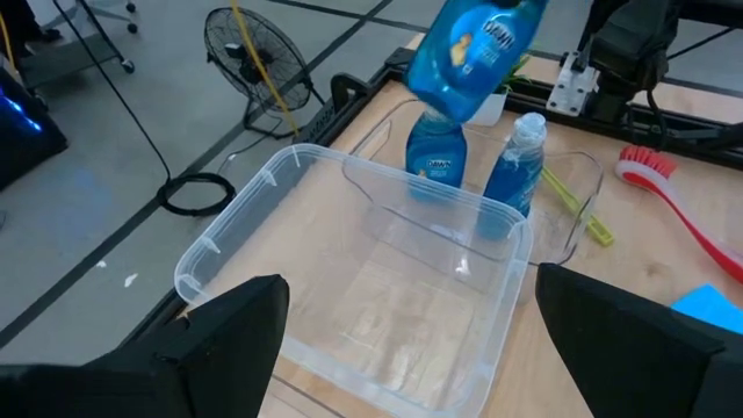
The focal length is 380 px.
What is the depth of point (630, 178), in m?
0.499
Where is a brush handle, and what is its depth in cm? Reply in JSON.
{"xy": [635, 173], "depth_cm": 49.1}
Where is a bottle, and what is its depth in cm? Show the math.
Pixel: (437, 143)
Edge pixels: (408, 137), (466, 154)
Size in the image = √((466 - 408)² + (154 - 137)²) = 60 px
True size ≈ 7.2 cm
Distance = focal length × true size / size in the image = 380 × 7.2 / 60 = 45.6 cm
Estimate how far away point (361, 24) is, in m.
2.649
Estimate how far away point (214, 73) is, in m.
2.410
